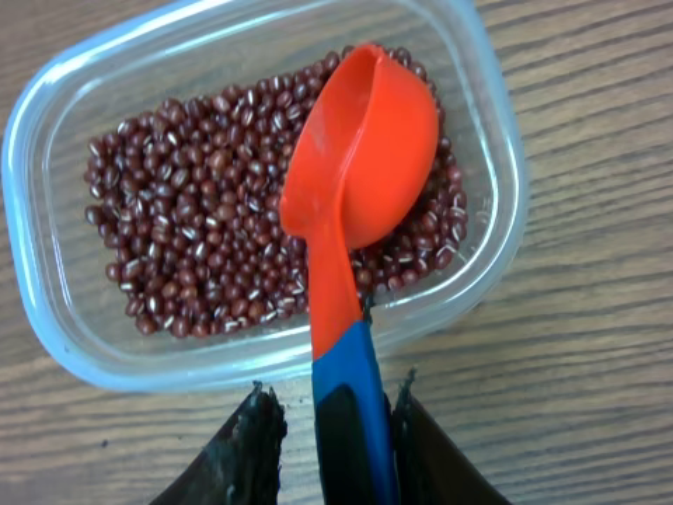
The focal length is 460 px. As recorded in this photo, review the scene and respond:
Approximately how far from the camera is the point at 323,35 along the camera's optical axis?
0.212 m

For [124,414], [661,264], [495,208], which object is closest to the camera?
[495,208]

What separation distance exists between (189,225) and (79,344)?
0.183ft

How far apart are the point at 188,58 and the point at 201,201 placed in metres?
0.055

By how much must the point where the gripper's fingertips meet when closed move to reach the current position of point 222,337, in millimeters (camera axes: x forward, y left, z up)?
(75, 43, 3)

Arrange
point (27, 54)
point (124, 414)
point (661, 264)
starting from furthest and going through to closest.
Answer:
point (27, 54), point (124, 414), point (661, 264)

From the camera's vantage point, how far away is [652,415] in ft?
0.586

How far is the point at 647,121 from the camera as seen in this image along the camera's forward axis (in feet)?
0.613

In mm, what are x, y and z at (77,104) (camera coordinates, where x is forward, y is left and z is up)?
(156, 89, 51)

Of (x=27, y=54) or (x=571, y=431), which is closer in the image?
(x=571, y=431)

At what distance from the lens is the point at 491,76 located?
124mm

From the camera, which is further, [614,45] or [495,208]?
[614,45]

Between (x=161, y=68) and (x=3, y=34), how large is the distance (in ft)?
0.485

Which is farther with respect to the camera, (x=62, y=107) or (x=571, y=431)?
(x=571, y=431)

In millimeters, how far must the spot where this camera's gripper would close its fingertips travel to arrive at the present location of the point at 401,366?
105

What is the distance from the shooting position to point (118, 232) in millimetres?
172

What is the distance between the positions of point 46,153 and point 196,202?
0.052 meters

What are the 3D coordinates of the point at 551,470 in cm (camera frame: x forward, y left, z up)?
(18.3, -8.7, -8.9)

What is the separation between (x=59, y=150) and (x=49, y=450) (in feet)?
0.495

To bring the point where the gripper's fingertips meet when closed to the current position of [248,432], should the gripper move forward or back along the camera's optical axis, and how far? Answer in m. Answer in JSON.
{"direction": "back", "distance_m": 0.022}

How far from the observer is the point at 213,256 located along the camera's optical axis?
0.173 meters

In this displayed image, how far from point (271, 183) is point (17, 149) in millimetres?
83

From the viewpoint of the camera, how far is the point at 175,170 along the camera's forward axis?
0.175 m

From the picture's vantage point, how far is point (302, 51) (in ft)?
0.698

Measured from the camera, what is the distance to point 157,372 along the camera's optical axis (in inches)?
5.32

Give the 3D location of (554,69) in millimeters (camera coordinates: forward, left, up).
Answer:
(194, -94, 79)

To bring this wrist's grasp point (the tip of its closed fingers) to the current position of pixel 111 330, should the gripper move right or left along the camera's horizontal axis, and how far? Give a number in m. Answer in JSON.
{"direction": "left", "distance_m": 0.078}
